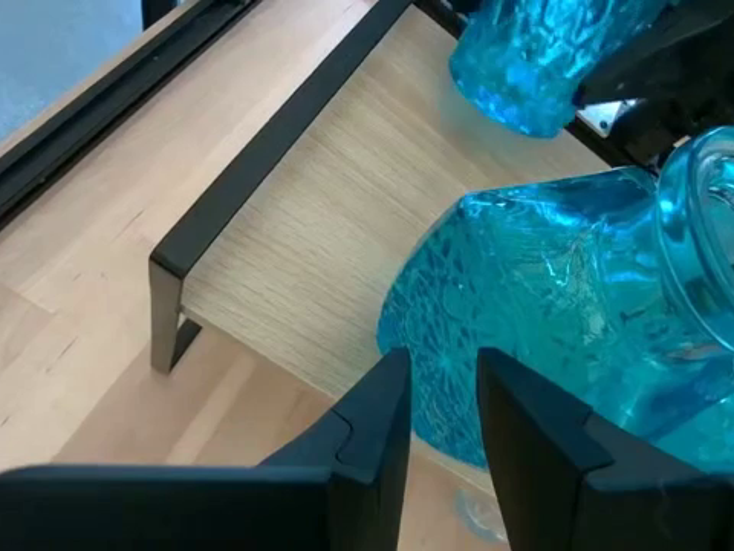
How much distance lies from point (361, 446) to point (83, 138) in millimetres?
316

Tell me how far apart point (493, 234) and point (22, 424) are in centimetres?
26.2

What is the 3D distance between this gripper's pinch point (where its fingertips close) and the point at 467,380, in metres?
0.03

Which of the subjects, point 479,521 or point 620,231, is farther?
point 479,521

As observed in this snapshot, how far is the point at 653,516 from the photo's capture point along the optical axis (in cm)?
4.3

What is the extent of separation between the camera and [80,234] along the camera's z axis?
11.73 inches

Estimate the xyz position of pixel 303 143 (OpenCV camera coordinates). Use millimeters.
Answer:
(-25, -53, 201)

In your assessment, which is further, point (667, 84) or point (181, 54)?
point (181, 54)

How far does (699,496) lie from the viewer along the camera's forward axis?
0.123 feet

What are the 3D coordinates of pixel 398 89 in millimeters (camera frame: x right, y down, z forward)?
(15, -87, 231)

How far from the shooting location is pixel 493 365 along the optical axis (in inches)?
3.66

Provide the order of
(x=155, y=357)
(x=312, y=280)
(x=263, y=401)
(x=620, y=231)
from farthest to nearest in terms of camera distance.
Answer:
(x=263, y=401)
(x=155, y=357)
(x=312, y=280)
(x=620, y=231)

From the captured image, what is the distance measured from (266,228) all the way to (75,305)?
0.544 feet

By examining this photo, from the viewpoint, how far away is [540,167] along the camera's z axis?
0.26 meters

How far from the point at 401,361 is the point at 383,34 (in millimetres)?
152

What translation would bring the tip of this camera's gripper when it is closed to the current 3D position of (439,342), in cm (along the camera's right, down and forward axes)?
(0.4, -0.1, 3.0)

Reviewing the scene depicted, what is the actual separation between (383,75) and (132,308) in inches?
7.65

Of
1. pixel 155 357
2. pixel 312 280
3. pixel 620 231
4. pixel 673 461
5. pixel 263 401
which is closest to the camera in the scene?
pixel 673 461

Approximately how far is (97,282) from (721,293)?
0.30m

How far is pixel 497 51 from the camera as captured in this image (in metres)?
0.21

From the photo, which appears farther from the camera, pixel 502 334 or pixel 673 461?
pixel 502 334

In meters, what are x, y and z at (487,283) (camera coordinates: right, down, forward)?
(0.031, 0.002, 0.128)

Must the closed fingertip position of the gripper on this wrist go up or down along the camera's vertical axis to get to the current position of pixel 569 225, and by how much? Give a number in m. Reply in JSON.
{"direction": "up", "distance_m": 0.032}

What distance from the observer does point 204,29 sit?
1.210 feet

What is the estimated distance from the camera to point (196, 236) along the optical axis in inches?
5.61

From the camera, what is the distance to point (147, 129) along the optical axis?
1.095ft

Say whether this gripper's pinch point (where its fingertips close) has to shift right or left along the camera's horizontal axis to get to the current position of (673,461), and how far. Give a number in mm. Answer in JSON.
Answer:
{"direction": "right", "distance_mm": 21}
